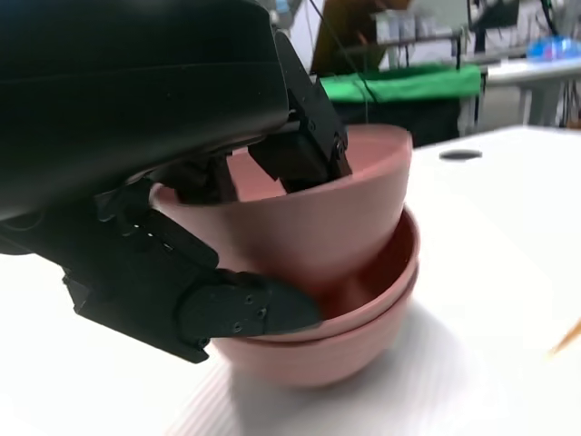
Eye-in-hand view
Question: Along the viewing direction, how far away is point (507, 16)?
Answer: 280.0 cm, roughly.

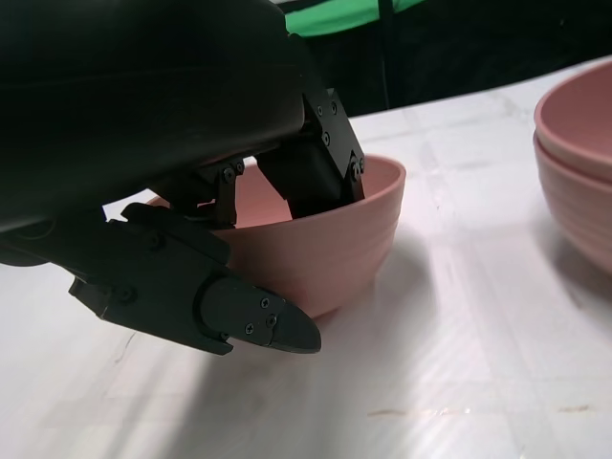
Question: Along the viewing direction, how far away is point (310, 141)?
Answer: 11.9 cm, roughly.

